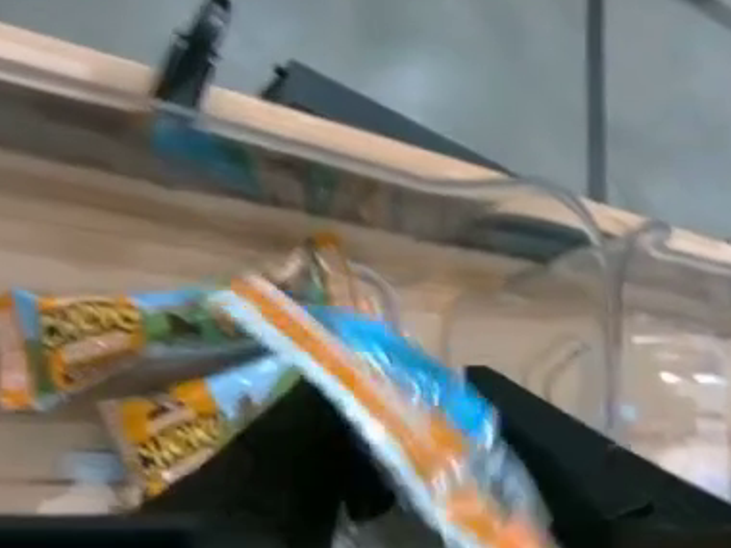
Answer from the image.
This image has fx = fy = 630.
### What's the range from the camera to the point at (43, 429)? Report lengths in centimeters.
22.3

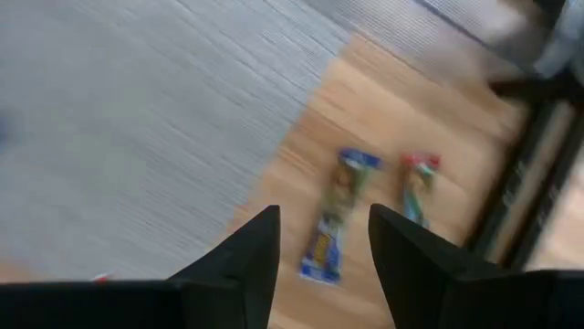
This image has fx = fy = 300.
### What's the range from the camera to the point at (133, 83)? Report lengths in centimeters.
26.7

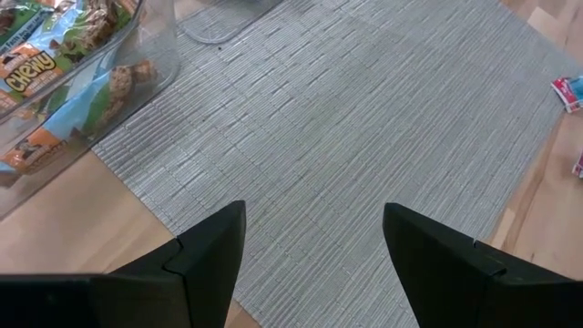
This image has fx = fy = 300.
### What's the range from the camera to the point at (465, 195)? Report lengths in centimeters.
30.3

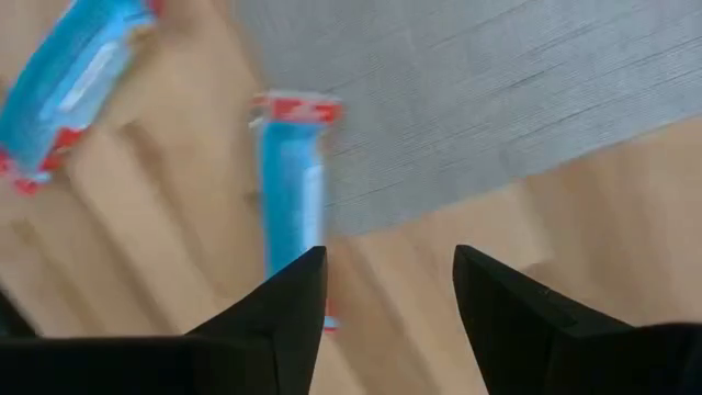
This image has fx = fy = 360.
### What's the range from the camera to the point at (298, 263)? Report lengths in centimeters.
9.0

